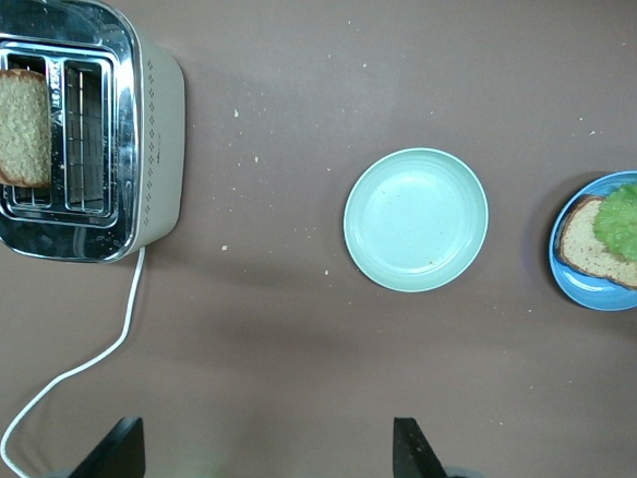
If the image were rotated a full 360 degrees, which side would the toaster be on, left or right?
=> left
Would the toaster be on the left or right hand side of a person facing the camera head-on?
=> right
